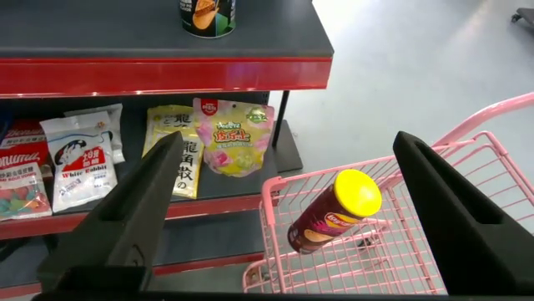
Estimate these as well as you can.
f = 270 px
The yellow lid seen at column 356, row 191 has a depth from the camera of 37.0 cm.
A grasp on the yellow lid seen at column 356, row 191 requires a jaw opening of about 6.7 cm.
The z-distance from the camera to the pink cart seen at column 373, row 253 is 111.9 cm.
